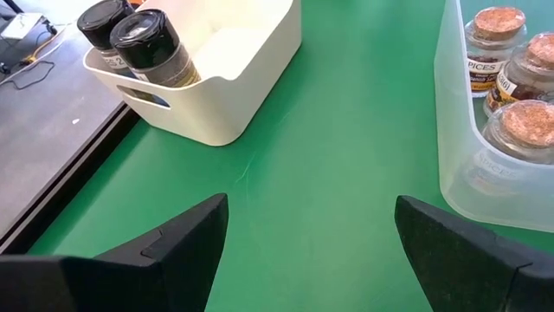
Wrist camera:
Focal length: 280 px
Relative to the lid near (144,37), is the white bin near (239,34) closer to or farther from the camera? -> farther
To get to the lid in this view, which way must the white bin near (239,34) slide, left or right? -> left
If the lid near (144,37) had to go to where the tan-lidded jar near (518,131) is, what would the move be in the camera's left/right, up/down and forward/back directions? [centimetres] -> right 22.5 / down 6.8 / back 3.8
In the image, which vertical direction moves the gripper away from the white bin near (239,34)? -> down
